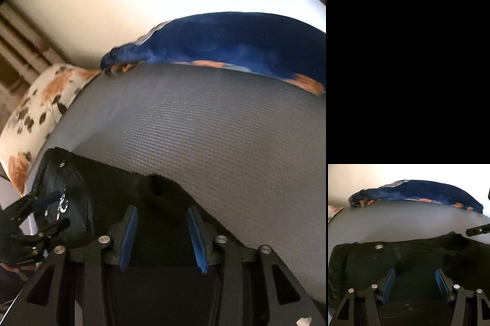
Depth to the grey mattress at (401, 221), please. about 25.7 cm
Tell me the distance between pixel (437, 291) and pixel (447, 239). about 13.3 cm
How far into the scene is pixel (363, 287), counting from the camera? about 10.3 cm
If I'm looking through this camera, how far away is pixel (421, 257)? about 15.1 cm
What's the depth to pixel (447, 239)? about 19.8 cm
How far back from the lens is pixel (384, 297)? about 6.7 cm
